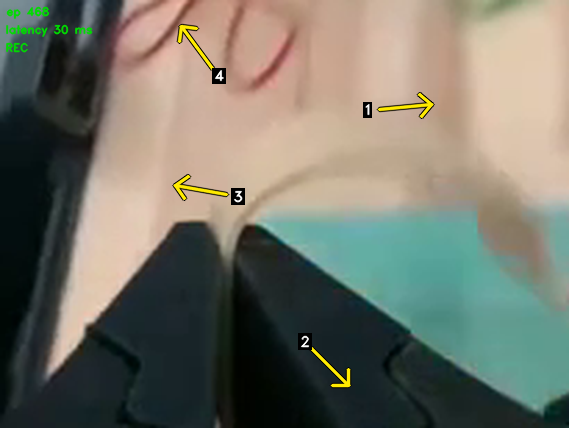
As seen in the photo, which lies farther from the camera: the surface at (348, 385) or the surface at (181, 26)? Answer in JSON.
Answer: {"estimate": "surface at (181, 26)"}
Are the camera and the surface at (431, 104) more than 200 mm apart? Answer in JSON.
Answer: {"estimate": true}
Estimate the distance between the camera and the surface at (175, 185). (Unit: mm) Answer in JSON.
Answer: {"estimate_mm": 418}
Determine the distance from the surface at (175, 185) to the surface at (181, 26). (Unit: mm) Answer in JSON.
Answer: {"estimate_mm": 90}
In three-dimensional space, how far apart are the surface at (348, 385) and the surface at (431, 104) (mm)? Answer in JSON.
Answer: {"estimate_mm": 319}
